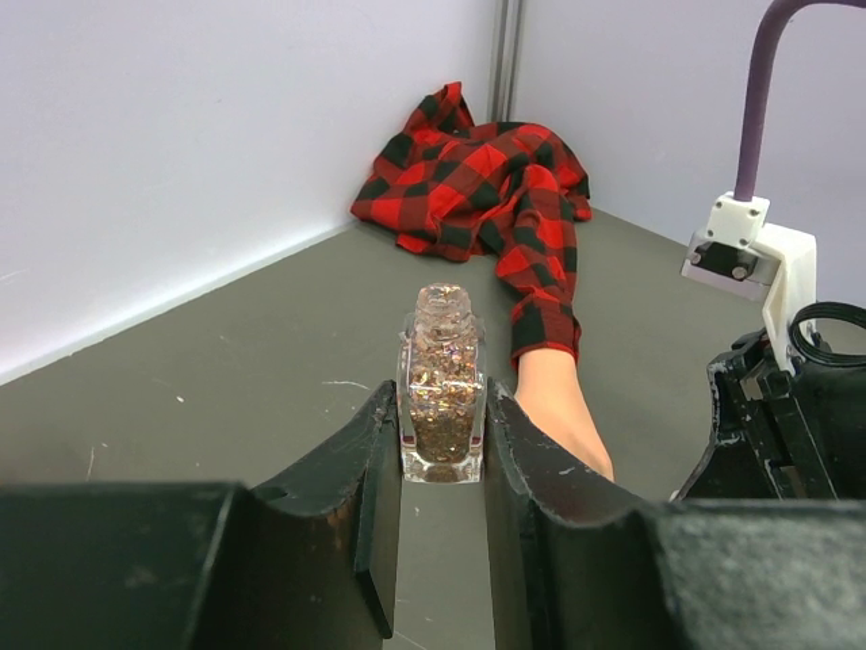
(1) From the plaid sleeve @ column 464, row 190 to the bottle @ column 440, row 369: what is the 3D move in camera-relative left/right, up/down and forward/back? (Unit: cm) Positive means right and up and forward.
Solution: -2.8, -16.2, -47.9
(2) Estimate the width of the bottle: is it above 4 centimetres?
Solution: No
